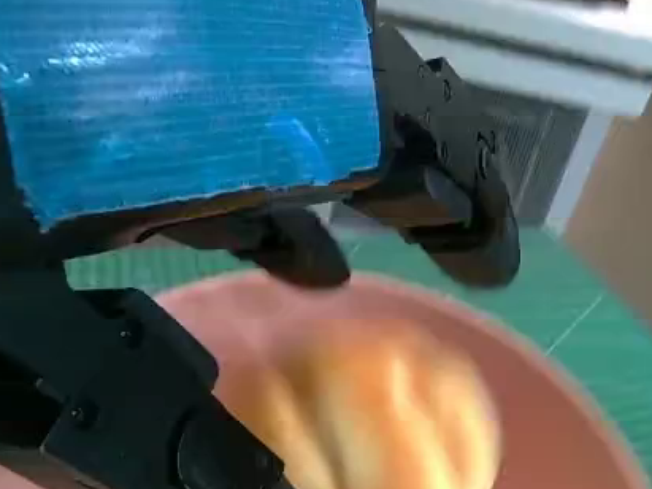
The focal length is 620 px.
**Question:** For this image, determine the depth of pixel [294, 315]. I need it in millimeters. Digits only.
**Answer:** 257

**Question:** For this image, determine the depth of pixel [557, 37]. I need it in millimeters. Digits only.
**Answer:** 928

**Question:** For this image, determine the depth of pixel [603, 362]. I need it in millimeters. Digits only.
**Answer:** 374

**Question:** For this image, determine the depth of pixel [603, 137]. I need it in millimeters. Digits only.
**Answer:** 1190

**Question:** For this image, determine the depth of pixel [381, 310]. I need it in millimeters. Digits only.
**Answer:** 256

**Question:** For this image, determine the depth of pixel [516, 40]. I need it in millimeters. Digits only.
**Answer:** 962

